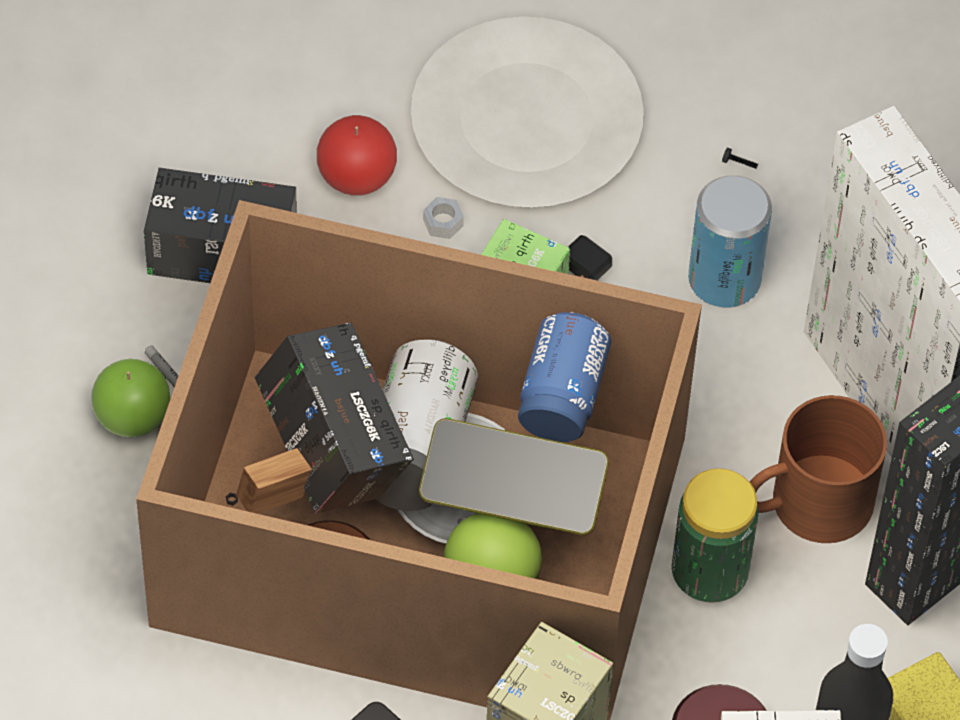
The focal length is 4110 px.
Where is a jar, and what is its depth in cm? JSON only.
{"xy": [563, 376], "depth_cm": 338.8}
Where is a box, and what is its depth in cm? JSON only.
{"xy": [334, 416], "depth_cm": 336.5}
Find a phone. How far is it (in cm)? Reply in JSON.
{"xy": [514, 476], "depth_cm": 341.3}
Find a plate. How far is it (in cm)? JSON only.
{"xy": [527, 111], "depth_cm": 378.4}
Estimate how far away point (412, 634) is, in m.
3.39
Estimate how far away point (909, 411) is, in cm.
351.8
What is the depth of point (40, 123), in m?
3.77
